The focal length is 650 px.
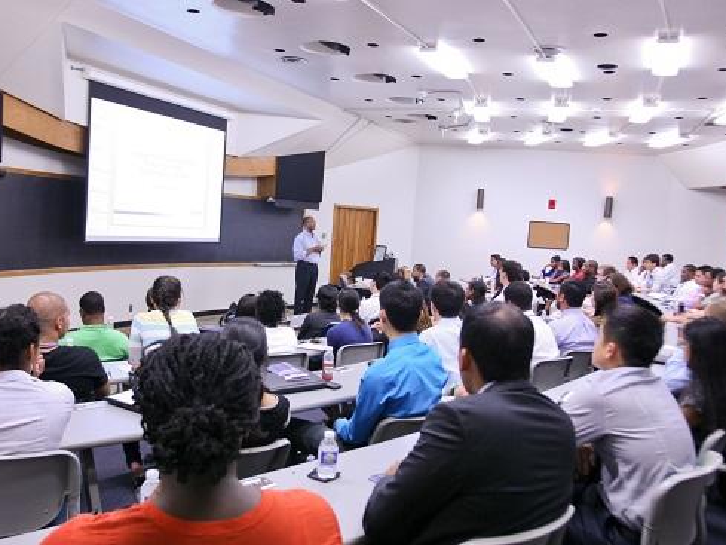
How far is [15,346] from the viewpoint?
2269mm

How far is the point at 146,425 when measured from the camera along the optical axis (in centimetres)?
116

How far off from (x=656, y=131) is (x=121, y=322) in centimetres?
1039

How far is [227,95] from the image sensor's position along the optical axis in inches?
409

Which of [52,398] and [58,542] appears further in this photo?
[52,398]

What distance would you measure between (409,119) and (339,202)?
9.25 ft

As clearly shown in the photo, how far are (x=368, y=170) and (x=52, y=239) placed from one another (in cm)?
883

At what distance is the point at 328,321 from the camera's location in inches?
221

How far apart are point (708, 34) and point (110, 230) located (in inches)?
287

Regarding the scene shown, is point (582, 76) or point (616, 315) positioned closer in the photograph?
point (616, 315)

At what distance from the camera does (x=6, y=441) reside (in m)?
2.22

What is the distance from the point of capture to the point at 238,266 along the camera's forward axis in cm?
1171

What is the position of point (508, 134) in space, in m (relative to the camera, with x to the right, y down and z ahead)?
(3.19, -3.04, 14.30)

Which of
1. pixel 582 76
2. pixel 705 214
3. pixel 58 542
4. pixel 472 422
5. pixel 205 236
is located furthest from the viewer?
pixel 705 214

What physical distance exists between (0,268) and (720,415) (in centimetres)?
721

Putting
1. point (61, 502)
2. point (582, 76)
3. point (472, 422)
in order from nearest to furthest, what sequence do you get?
1. point (472, 422)
2. point (61, 502)
3. point (582, 76)

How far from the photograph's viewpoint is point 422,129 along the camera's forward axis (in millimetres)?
14459

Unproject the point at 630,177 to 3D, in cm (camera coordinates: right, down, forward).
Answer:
(666, -237, 1633)

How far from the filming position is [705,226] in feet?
52.5

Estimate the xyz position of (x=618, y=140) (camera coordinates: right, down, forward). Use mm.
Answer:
(5515, -2860, 14145)

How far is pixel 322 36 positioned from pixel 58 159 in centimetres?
372

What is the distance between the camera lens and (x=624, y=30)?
21.6 feet

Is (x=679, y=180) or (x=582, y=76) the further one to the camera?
(x=679, y=180)
